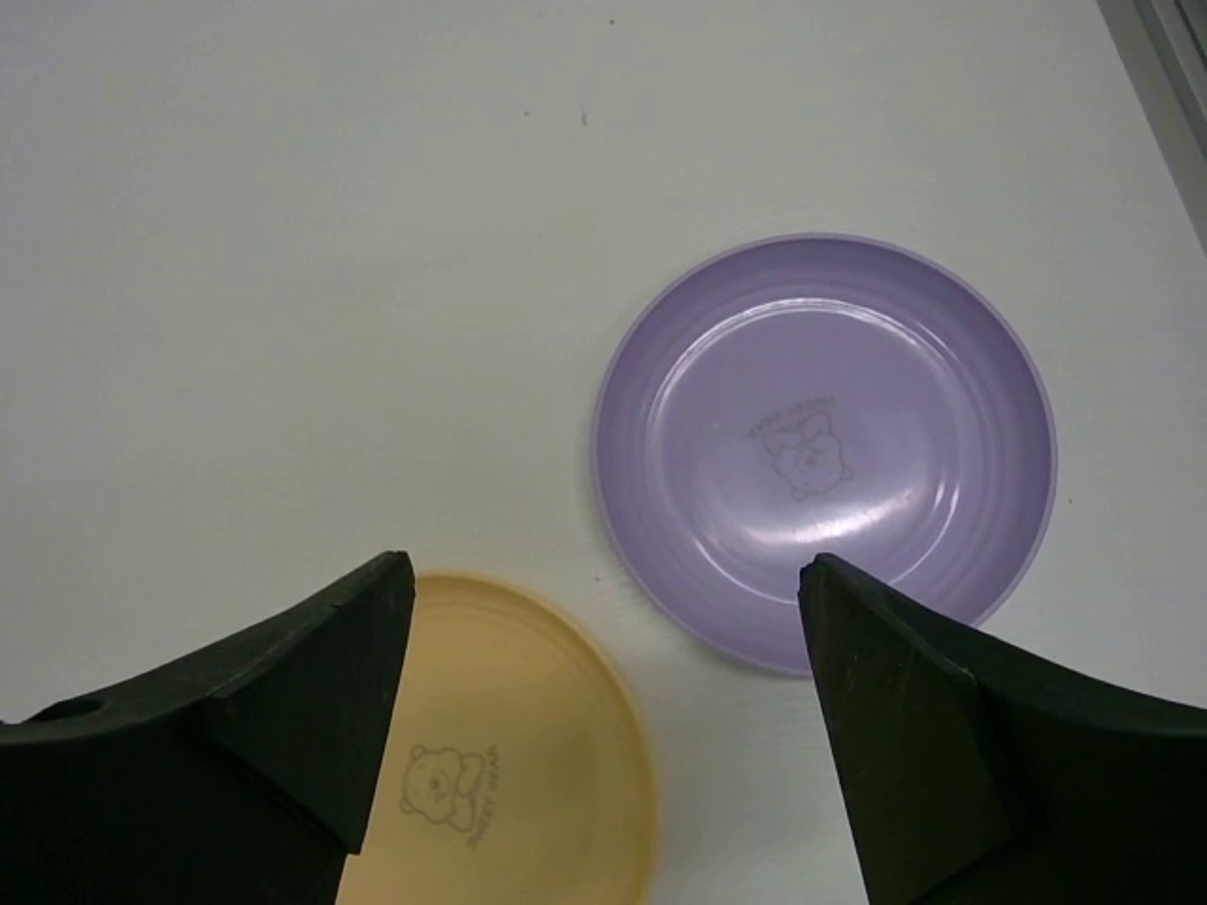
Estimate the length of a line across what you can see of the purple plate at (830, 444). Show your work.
True size ~ 19.8 cm
Opposite edges: (602, 512), (1040, 379)
Size in the image = sqrt((1040 - 602)**2 + (512 - 379)**2) = 458 px
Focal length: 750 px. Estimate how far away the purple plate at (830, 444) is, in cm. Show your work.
Depth = focal length * true size / size in the image = 750 * 19.8 / 458 = 32.4 cm
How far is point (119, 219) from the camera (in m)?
0.42
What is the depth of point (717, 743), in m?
0.33
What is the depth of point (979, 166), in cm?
36.6
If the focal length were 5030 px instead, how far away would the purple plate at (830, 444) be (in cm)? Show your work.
Depth = focal length * true size / size in the image = 5030 * 19.8 / 458 = 217.5 cm
